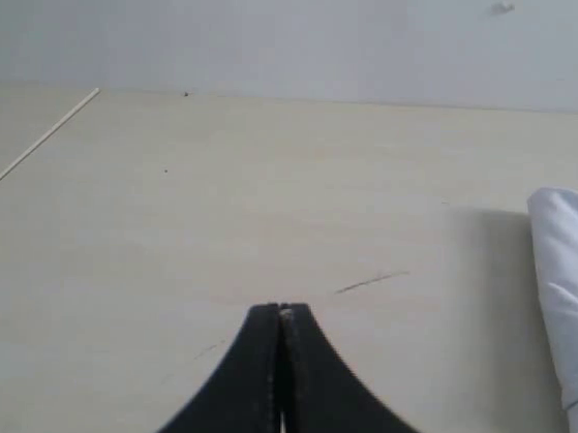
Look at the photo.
**what is distance of the spot at pixel 431,228 to the camera**
451 millimeters.

**Say whether the spot at pixel 111,95 sits closer to the lens than the spot at pixel 428,305 does.**
No.

**From where this photo was taken, how far away is the scratch near 371,281?**
396 millimeters.

**How far into the scene is the shirt near 571,291, counting from the camera?**
354 millimeters.

**Find the distance between the shirt near 571,291 and the scratch near 371,281.**
133 millimeters.

**How far from the camera would you say the spot at pixel 407,339 is?**
347 millimeters.

